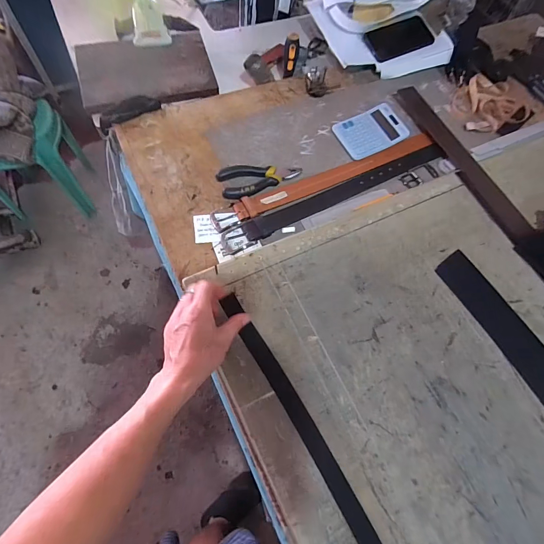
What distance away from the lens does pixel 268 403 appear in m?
0.444

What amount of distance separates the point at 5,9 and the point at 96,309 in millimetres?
1266

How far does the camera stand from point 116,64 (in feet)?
2.271

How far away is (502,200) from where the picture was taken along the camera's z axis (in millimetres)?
612

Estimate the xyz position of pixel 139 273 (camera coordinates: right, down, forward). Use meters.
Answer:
(-0.545, 0.005, 1.339)

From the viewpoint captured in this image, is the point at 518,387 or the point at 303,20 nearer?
the point at 518,387

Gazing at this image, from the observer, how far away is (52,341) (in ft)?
3.992

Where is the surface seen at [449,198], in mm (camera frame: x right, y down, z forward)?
(336, -140, 617)

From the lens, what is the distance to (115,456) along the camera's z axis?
0.314 meters

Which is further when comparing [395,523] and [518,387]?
[518,387]

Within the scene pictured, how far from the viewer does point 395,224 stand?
57.7cm

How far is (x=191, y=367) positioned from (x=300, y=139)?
495 millimetres

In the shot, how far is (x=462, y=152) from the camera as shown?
2.197 feet

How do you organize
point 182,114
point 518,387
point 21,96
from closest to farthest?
1. point 518,387
2. point 182,114
3. point 21,96

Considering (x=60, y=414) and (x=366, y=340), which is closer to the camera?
(x=366, y=340)

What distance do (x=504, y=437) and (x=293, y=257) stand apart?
39.7 cm

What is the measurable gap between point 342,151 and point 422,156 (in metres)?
0.169

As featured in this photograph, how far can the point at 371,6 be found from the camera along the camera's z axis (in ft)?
2.472

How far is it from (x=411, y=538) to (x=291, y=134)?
67.7 centimetres

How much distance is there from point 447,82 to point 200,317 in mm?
812

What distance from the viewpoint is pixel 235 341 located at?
470 mm

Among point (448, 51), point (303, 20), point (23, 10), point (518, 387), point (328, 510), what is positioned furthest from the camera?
point (23, 10)

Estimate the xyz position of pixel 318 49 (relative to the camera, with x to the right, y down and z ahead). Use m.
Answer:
(0.117, -0.561, 0.820)
